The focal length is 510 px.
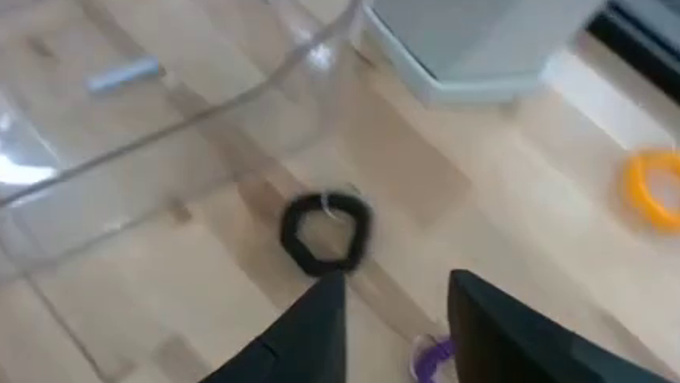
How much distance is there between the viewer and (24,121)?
310mm

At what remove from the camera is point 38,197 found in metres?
0.29

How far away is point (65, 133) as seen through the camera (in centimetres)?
30.8

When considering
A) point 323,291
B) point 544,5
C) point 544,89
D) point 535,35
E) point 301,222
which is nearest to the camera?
point 323,291

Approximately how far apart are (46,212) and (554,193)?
28.9cm

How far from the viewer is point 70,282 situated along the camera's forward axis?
0.904ft

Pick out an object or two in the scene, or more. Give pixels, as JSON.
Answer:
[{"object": "orange ring", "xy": [666, 187]}, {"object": "purple ring", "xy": [440, 380]}, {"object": "black ring", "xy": [324, 230]}]

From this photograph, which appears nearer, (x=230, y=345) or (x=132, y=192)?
(x=230, y=345)

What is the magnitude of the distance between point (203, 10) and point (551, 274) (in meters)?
0.27

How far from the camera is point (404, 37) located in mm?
293

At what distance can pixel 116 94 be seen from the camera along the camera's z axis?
31.7 cm

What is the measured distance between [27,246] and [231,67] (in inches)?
6.08

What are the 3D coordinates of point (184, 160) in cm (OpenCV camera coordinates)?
(-9.0, -1.8, 30.2)

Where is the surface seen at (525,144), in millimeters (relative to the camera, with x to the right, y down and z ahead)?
(113, -28, 310)

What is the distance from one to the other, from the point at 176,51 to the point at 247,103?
0.06 m

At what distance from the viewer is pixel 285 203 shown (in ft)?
0.96

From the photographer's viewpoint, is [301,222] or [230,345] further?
[301,222]

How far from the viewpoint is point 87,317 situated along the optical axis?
26.9cm
